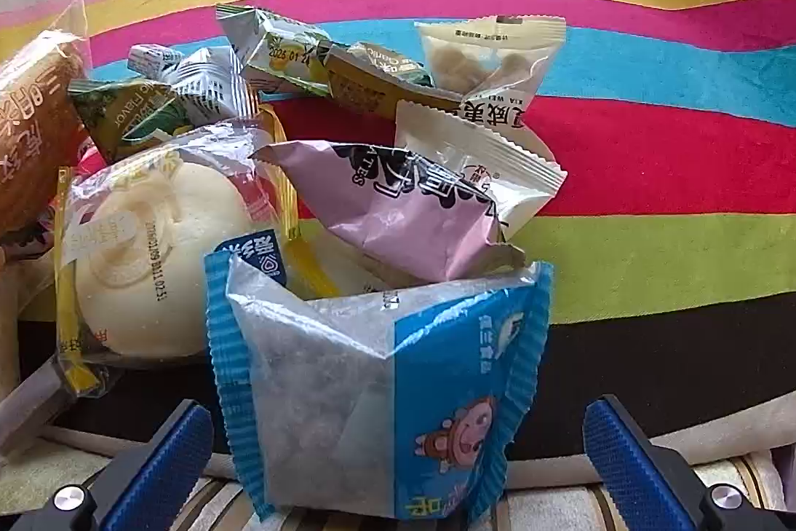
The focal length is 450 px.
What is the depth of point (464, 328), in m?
0.094
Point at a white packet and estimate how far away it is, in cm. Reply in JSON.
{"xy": [520, 181], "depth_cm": 14.4}
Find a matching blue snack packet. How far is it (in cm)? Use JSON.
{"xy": [387, 405], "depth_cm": 9.4}
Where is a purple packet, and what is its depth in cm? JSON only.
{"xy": [403, 208], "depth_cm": 11.9}
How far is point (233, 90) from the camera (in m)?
0.178
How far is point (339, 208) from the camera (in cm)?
12.3
